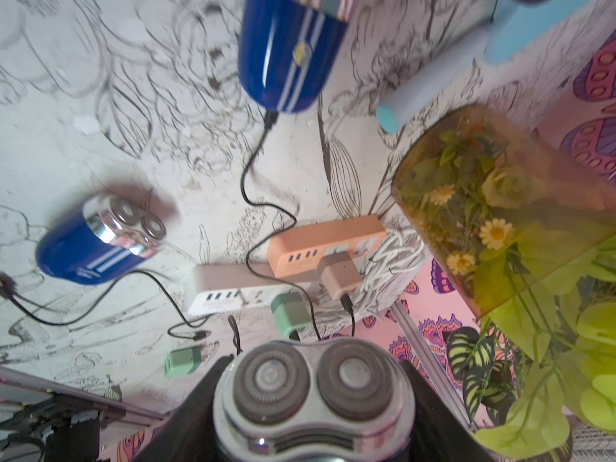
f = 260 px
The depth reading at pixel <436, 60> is 202 mm.
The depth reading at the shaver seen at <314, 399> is 64 mm.
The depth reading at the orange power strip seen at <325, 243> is 307 mm.
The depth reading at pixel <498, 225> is 222 mm.
